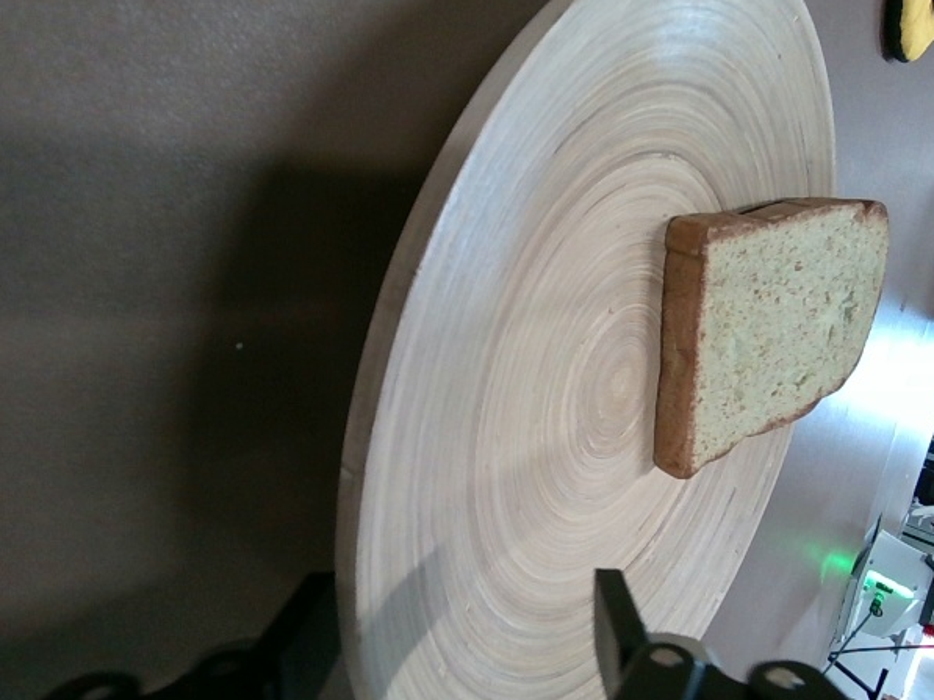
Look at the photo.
Query: Quick one: gripper-relative move to the bread @ x=773, y=282, all three components? Use inches.
Result: Move the gripper 5.0 inches right, 3.5 inches up and 4.2 inches forward.
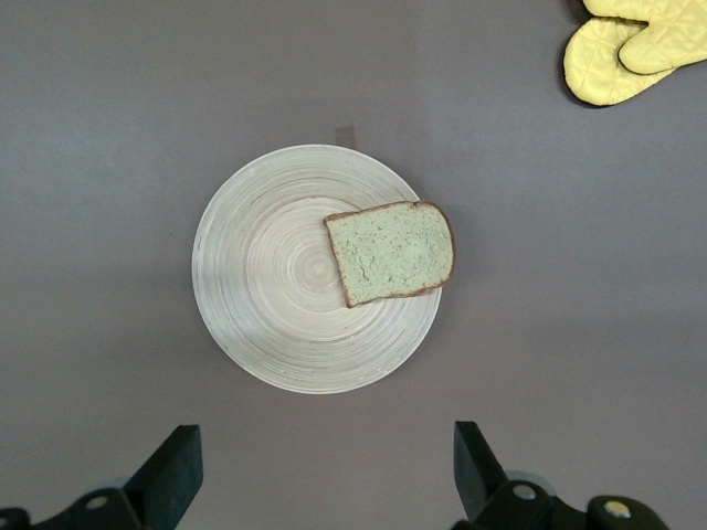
Query: Quick one: gripper-relative move to the bread @ x=393, y=248, all three components? Use inches.
Result: Move the gripper 2.1 inches right, 2.2 inches up and 13.3 inches forward.
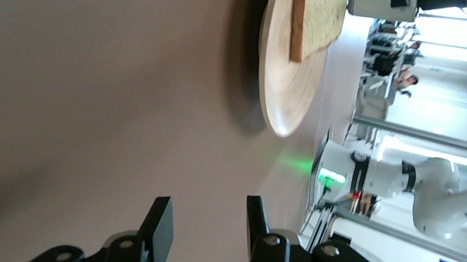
Query: Quick one: gripper-relative move to the bread @ x=320, y=3, all three components? Use inches.
Result: Move the gripper 5.8 inches right, 6.4 inches up and 14.3 inches forward.
